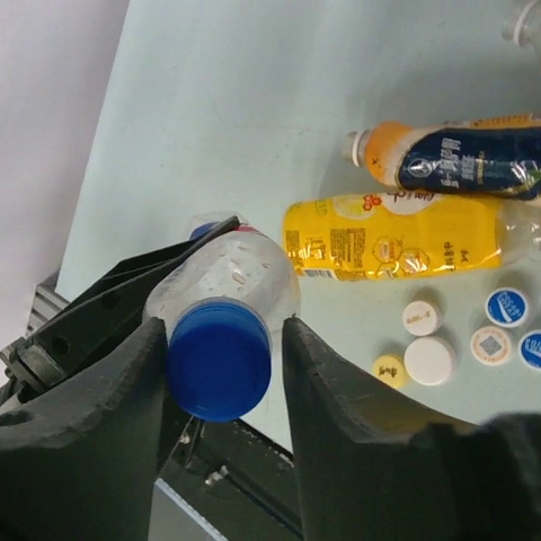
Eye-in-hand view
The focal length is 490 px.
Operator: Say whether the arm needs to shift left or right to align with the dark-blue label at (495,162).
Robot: right
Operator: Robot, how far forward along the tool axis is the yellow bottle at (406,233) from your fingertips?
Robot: 7.1 in
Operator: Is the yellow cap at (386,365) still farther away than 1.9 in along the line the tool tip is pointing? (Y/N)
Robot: Y
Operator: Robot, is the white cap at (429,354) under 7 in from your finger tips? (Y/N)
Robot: N
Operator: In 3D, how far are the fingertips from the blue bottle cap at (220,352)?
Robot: 0.5 in
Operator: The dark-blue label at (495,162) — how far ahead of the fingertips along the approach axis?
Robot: 7.4 in
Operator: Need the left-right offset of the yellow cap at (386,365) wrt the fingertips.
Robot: right by 5.4 in
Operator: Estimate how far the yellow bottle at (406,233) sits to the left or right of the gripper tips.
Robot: right by 5.5 in
